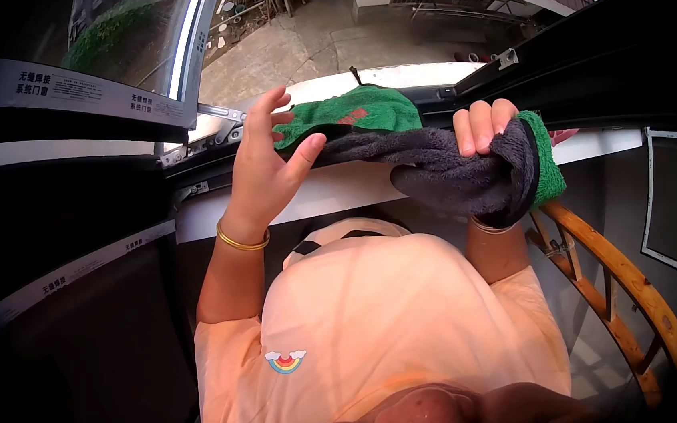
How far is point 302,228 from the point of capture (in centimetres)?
69.1

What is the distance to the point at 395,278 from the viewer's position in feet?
0.804

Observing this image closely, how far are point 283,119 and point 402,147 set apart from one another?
0.143 meters

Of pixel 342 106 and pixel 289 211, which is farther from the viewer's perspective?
pixel 289 211

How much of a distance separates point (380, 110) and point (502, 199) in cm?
27.3

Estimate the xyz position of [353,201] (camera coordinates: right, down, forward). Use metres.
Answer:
(0.028, -0.019, 0.481)

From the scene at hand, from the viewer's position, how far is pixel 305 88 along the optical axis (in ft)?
1.457

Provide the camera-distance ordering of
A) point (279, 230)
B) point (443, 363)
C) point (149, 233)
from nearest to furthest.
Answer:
point (443, 363) < point (149, 233) < point (279, 230)

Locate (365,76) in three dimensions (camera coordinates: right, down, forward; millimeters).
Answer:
(54, -271, 439)

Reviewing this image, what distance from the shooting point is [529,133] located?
0.420 ft

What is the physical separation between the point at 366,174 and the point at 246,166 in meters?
0.342

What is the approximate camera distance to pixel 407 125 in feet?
1.204

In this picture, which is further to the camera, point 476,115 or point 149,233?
point 149,233

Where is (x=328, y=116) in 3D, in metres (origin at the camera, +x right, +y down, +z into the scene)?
(-0.017, -0.156, 0.383)

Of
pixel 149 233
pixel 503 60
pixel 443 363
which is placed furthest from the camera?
pixel 149 233

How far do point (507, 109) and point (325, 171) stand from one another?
42.6 cm

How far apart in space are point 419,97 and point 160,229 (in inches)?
21.50

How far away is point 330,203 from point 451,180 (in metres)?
0.318

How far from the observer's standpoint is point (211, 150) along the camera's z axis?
404 mm

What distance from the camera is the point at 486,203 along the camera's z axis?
16.9 cm

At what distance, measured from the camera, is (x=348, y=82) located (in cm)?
43.9

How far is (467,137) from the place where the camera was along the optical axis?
16.8cm
